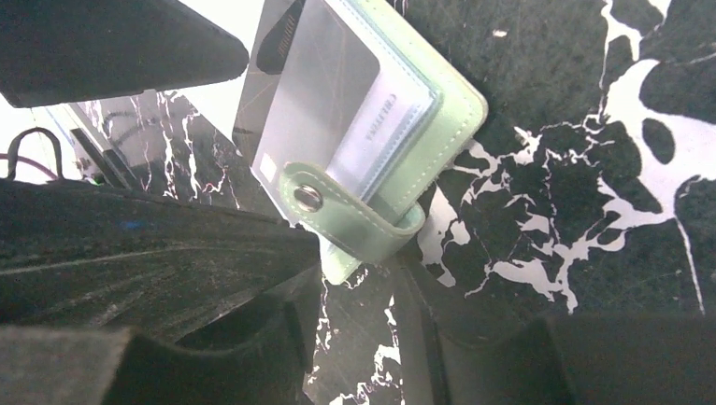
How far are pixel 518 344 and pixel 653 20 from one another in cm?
7.5

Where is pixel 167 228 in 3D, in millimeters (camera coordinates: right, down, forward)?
(-32, 4, 69)

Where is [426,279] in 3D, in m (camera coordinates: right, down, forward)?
(0.019, 0.021, 0.109)

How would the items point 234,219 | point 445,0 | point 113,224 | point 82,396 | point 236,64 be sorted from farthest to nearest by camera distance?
point 236,64 → point 445,0 → point 234,219 → point 113,224 → point 82,396

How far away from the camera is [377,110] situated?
0.393 feet

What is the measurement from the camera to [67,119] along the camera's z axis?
1.460 feet

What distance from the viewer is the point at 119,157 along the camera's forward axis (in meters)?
0.37

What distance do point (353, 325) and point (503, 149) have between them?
0.12 metres

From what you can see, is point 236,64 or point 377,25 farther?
point 236,64

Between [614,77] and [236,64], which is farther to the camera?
[236,64]

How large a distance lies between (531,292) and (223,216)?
3.53 inches

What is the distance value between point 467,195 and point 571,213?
30 mm

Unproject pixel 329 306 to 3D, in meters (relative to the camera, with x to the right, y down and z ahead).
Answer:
(-0.014, 0.052, 0.203)

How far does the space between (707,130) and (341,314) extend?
0.16m

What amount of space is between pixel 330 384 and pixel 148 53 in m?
0.19

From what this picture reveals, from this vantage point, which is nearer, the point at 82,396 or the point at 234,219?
the point at 82,396

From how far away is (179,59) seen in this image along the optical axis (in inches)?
5.45

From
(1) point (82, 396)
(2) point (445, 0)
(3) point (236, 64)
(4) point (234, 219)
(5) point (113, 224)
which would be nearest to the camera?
(1) point (82, 396)

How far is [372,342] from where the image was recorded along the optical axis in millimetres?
187

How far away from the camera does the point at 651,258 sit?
3.66 inches

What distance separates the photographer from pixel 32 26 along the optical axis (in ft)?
0.38

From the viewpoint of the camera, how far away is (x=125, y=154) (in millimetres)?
355

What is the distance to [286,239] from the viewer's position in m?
0.09
